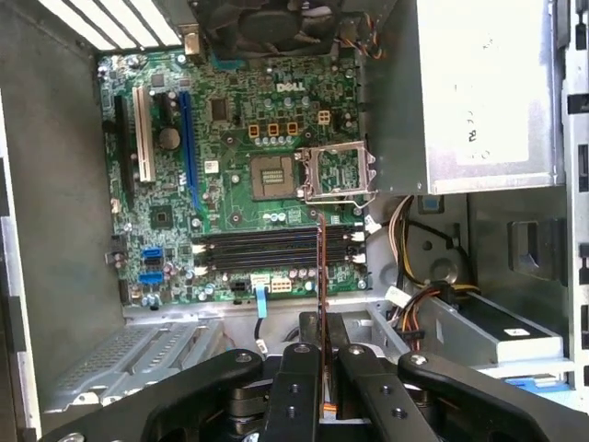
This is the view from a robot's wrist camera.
Of pixel <335, 319> and pixel <427, 73>, nearest the camera position is pixel <335, 319>.
The camera is separated from pixel <266, 180> by 352 millimetres.
The range from the camera to pixel <158, 67> is 343 millimetres.
The distance from the camera to pixel <417, 203> is 367 millimetres.
The distance between the lens and pixel <137, 235> is 354 millimetres.
